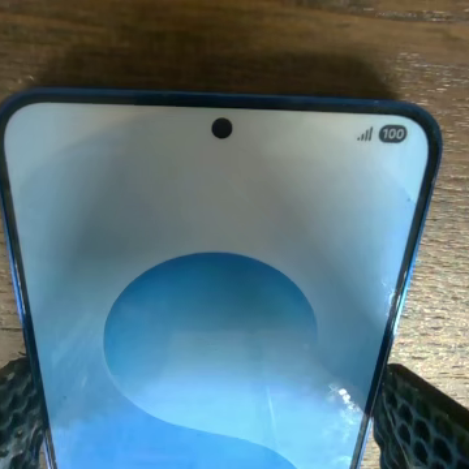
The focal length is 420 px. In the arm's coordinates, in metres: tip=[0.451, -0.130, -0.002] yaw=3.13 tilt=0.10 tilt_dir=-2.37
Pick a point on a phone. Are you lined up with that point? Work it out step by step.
Phone: at (215, 213)
Spot straight below the gripper: (214, 385)
Gap right in the image ≈ 0.000 m
Gap up in the image ≈ 0.042 m
Image right, in the arm's axes = (cos(yaw), sin(yaw)) = (cos(3.13), sin(3.13)) = (-1.000, 0.012)
Image up, in the arm's axes = (-sin(yaw), cos(yaw)) = (-0.012, -1.000)
Move = gap right × image right + gap up × image up = 0.000 × (-1.000, 0.012) + 0.042 × (-0.012, -1.000) = (-0.001, -0.042) m
New position = tip + move = (0.451, -0.130) + (-0.001, -0.042) = (0.450, -0.172) m
Length of the move = √((-0.001)² + (-0.042)²) = 0.042 m
Lined up (within 0.02 m)? 0.042 ≥ 0.02, so no
